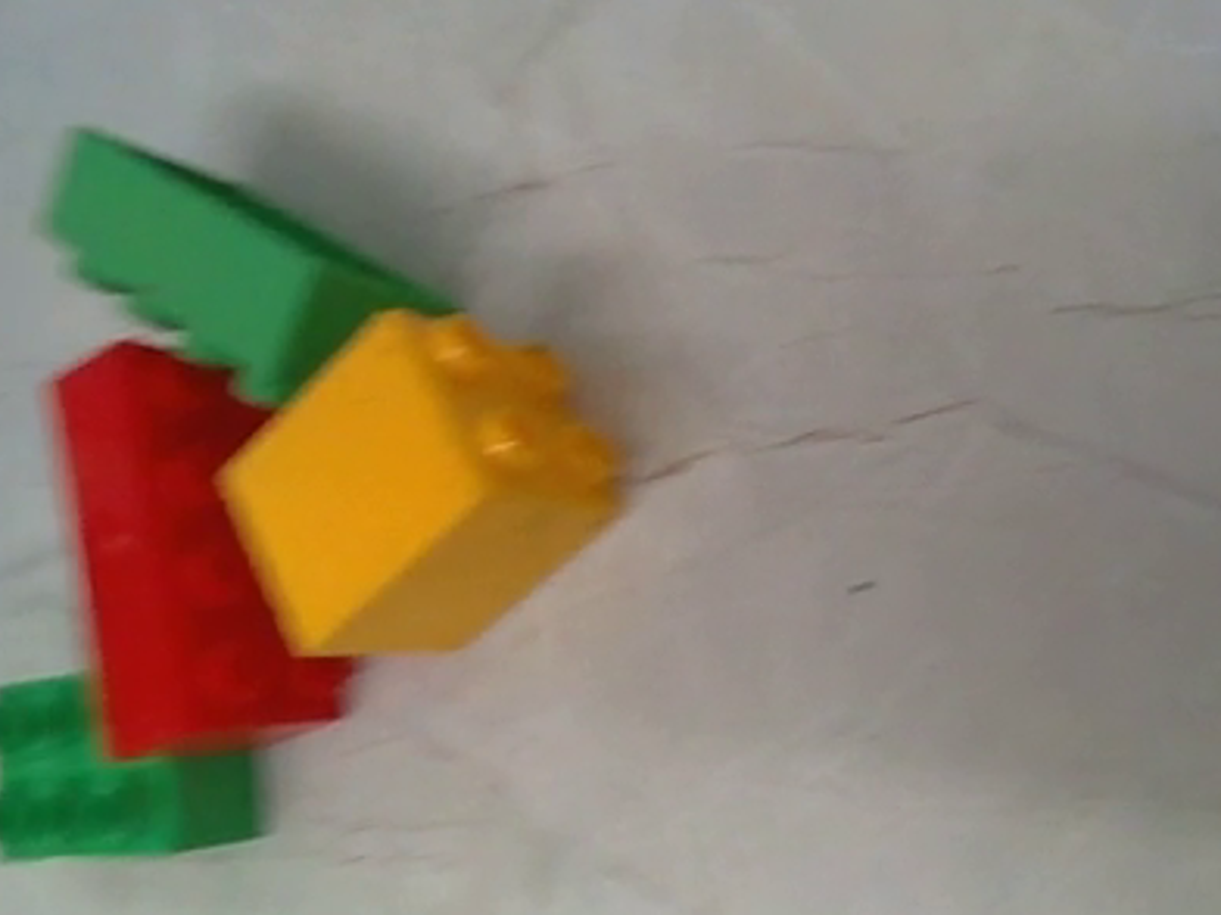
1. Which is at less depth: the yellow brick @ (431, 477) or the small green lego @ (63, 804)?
yellow brick
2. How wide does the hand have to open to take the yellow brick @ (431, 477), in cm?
5.3
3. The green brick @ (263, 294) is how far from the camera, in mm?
176
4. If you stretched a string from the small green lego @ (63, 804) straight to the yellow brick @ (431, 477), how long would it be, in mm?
104
